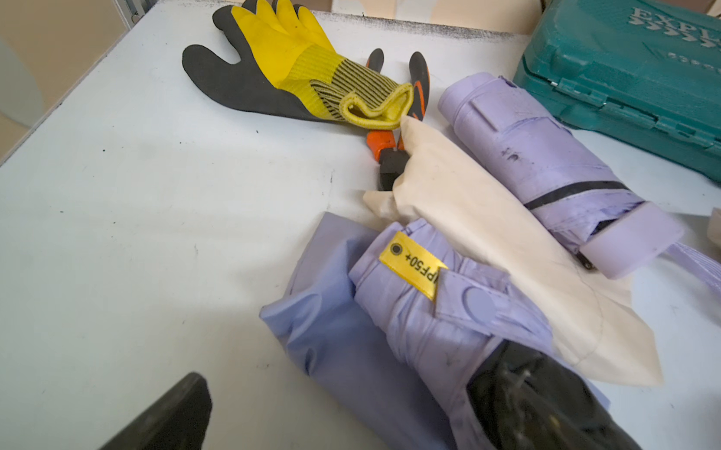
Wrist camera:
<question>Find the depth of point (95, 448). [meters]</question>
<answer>0.119m.</answer>
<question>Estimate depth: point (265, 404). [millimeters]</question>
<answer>132mm.</answer>
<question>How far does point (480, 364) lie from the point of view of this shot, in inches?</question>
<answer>3.8in.</answer>
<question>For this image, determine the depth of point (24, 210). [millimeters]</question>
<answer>174mm.</answer>
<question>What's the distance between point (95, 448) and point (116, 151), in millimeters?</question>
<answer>176mm.</answer>
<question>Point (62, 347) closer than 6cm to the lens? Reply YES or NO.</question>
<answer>NO.</answer>
